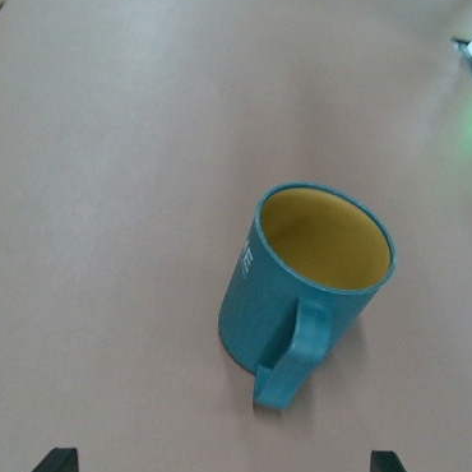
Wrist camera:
<question>Would a ruler show the cup as wider than 3 cm? (Y/N)</question>
<answer>Y</answer>
<question>Give me the longest visible dimension of the cup. Tell me briefly.</question>
<answer>It measures roughly 11.8 cm.</answer>
<question>Guess how far the cup is from the lens. Tell me briefly.</question>
<answer>31.2 cm from the camera.</answer>
